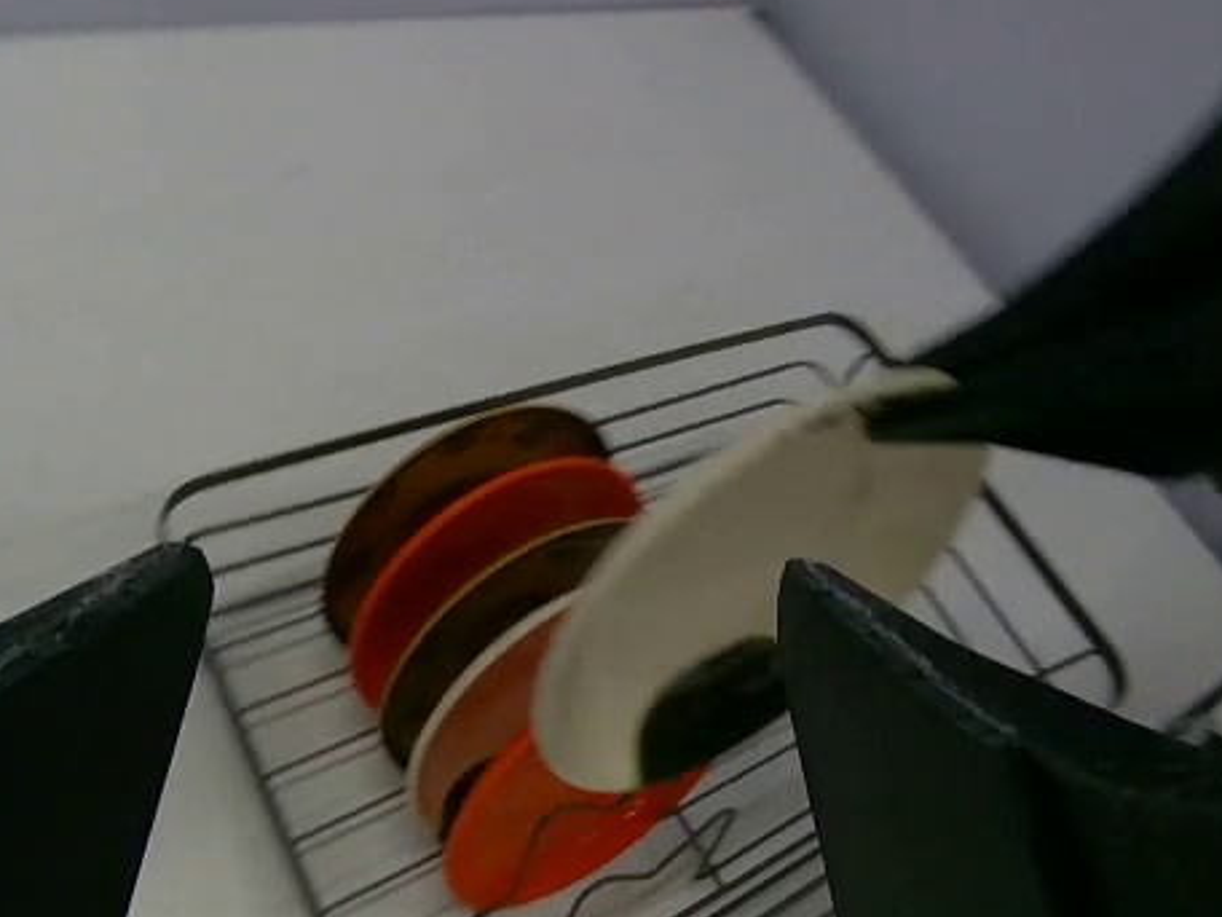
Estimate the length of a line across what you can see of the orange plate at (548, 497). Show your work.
Actual size ≈ 12.7 cm
Edges: (352, 651), (606, 462)
Apparent size = sqrt((606 - 352)^2 + (651 - 462)^2) = 317 px
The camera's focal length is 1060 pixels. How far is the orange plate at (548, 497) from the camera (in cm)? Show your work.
Distance from the camera = focal length * actual size / apparent size = 1060 * 12.7 / 317 = 42.5 cm
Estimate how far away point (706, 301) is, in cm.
73.4
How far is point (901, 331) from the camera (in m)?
0.791
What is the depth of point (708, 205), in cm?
79.8
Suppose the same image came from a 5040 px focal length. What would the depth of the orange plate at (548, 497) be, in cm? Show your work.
Distance from the camera = focal length * actual size / apparent size = 5040 * 12.7 / 317 = 201.9 cm
